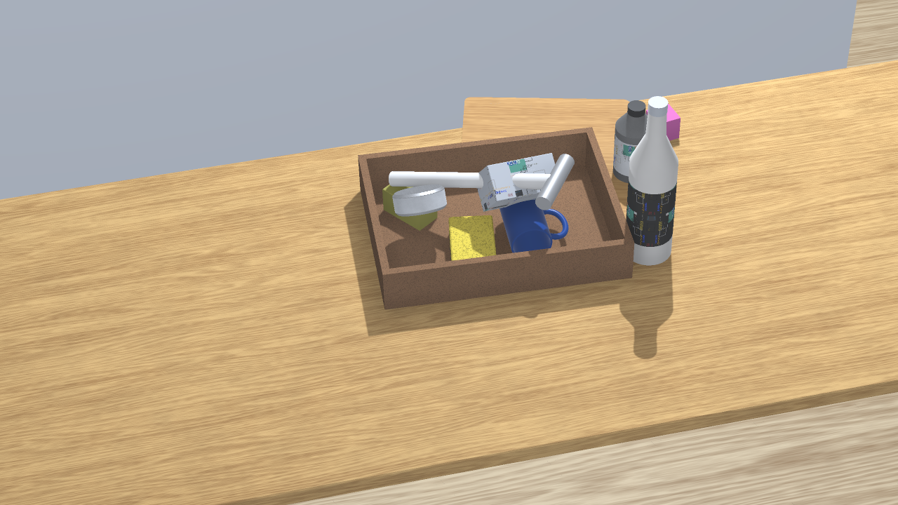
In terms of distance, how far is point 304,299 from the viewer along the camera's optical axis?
9.577 feet

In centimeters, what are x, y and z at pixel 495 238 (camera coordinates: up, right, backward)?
(2.2, 7.6, -300.9)

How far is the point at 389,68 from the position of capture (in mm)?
3568

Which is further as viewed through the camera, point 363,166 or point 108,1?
point 108,1

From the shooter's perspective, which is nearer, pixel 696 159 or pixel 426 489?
pixel 696 159

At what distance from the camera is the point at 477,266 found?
286.5cm

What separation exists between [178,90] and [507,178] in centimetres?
85.6

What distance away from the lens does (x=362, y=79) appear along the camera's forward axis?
140.61 inches

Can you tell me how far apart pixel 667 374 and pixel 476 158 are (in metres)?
0.55

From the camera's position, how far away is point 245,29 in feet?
11.27

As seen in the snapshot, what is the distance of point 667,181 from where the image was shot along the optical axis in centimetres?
284.7

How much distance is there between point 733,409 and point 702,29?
3.857 ft

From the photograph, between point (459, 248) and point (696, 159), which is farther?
point (696, 159)

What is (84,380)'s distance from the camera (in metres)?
2.79

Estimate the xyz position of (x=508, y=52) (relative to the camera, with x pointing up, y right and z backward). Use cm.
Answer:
(39.2, 11.8, -360.8)

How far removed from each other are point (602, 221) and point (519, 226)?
6.84 inches

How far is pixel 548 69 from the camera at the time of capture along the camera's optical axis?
12.000ft
